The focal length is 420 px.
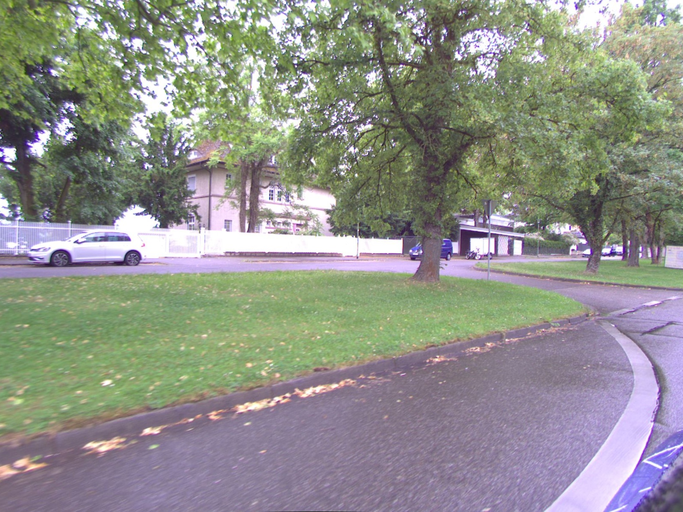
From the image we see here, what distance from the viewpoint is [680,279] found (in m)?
23.2

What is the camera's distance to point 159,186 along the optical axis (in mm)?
28527

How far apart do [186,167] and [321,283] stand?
88.6ft

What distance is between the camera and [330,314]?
7.83 m

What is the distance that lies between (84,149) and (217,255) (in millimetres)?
8998

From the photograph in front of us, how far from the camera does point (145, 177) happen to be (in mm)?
26654

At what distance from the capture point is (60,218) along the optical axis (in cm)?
2088

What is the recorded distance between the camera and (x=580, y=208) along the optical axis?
23.4m

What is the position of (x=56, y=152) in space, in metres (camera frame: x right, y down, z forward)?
(-14.71, -5.17, 21.02)

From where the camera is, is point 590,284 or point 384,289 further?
point 590,284

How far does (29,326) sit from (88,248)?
1182 cm

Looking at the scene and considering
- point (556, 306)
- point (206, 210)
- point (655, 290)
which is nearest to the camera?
point (556, 306)

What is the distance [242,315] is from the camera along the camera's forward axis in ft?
23.6

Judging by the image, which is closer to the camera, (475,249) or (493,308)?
(493,308)

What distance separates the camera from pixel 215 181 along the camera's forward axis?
33.4m

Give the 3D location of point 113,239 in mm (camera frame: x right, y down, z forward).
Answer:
(-9228, -634, 16646)

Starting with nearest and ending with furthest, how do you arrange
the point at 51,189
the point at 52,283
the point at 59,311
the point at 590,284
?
the point at 59,311 < the point at 52,283 < the point at 590,284 < the point at 51,189

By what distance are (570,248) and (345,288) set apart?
3161 inches

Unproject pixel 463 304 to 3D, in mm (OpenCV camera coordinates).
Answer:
(2747, 1052, 9799)

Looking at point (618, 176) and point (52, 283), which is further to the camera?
point (618, 176)

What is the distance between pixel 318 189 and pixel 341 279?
30.2m

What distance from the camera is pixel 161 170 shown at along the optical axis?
26.8 metres

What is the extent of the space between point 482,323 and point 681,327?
4.40m
